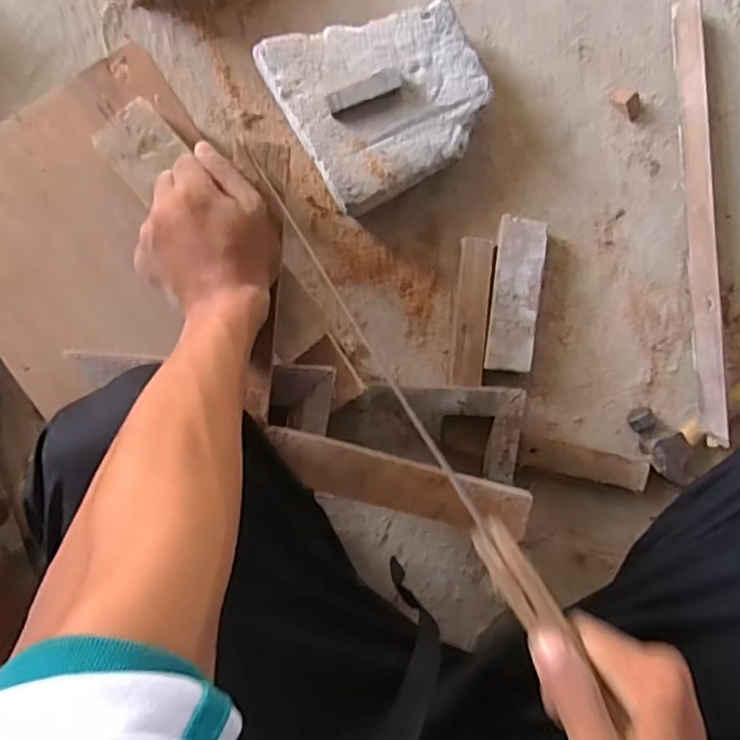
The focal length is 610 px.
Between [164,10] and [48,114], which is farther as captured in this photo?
[164,10]

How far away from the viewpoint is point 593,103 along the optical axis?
2.315 feet

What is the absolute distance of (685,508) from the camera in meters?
0.54

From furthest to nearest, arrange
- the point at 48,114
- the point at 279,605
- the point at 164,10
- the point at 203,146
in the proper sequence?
the point at 164,10, the point at 48,114, the point at 203,146, the point at 279,605

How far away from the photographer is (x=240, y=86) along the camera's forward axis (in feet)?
2.25

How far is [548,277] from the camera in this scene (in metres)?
0.71

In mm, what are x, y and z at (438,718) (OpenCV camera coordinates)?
(48, 247, 432)

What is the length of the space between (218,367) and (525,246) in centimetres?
46.6

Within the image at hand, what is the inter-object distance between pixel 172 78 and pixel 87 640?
660 millimetres

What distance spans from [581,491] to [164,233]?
0.56 m

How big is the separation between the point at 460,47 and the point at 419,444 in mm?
428

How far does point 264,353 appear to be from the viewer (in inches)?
17.35

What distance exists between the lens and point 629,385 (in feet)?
2.40

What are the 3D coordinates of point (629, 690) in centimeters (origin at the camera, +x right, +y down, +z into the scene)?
(12.0, 14.8, 28.2)

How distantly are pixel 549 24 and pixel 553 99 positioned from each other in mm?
85

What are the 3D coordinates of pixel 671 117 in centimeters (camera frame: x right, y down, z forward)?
(34.8, -29.2, 70.4)

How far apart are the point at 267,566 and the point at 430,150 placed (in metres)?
0.46

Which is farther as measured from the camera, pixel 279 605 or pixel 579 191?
pixel 579 191

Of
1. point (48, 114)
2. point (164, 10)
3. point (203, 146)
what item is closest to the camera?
point (203, 146)

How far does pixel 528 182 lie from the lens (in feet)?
2.34

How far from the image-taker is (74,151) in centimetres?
46.6

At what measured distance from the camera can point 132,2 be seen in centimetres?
66.6

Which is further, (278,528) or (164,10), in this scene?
(164,10)
